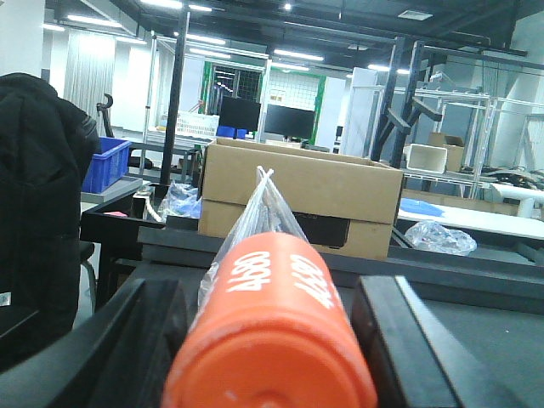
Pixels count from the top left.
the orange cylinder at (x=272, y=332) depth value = 0.079 m
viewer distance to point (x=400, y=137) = 1.656 m
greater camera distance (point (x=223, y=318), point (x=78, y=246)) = Point (x=78, y=246)
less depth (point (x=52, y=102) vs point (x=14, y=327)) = Point (x=14, y=327)
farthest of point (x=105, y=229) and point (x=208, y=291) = Point (x=105, y=229)
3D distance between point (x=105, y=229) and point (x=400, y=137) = 1.134 m
